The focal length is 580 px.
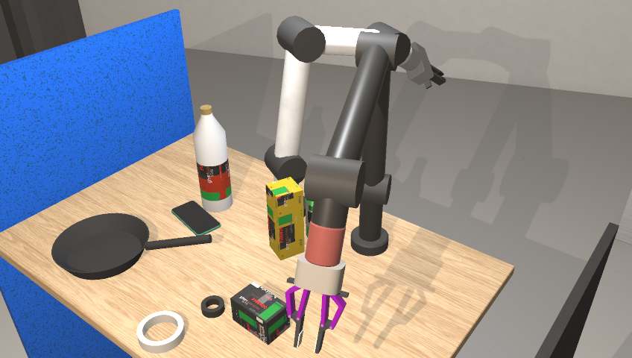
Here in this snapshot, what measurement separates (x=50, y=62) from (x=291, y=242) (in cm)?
80.4

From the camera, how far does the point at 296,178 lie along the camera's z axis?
1.555m

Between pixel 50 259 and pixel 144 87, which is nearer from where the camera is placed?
pixel 50 259

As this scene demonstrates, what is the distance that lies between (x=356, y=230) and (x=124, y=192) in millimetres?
723

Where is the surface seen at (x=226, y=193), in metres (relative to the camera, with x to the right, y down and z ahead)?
(-0.254, 0.041, 1.646)

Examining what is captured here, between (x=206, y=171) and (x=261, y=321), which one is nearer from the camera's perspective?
(x=261, y=321)

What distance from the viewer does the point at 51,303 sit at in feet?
5.943

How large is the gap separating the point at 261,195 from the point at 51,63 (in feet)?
2.216

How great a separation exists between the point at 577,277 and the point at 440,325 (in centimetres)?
152.5

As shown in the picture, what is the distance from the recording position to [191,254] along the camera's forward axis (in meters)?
1.509

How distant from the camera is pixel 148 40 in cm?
177.9

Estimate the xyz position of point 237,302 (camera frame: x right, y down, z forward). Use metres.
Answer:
(-0.172, 0.269, 1.269)

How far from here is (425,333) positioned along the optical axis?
1282mm

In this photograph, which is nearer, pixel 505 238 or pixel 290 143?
pixel 290 143

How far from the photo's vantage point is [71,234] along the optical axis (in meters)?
1.537

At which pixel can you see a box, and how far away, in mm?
[260, 312], 1243 mm

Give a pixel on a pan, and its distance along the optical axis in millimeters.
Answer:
(109, 245), 1536 millimeters

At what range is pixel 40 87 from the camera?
1.549m

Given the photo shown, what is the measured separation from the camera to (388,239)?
5.097 ft
